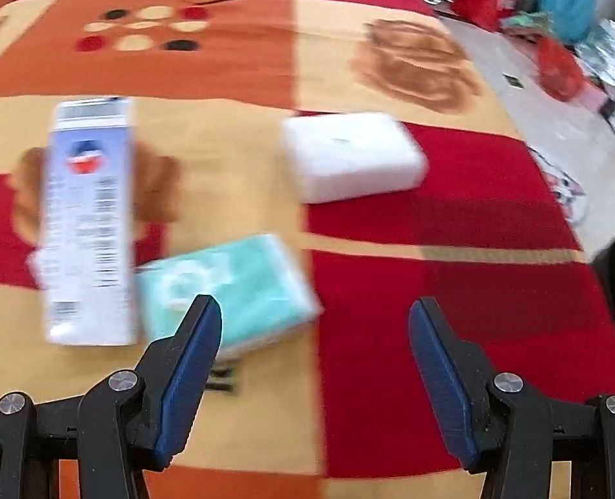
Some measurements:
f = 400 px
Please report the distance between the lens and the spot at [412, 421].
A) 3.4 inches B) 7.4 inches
B
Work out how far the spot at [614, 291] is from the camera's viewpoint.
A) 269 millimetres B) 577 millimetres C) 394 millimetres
A
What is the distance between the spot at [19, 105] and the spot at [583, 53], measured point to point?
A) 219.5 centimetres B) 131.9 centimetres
A
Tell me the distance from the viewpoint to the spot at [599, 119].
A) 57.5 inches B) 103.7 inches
A
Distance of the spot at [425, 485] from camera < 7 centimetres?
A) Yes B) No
B
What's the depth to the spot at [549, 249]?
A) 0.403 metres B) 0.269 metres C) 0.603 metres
B
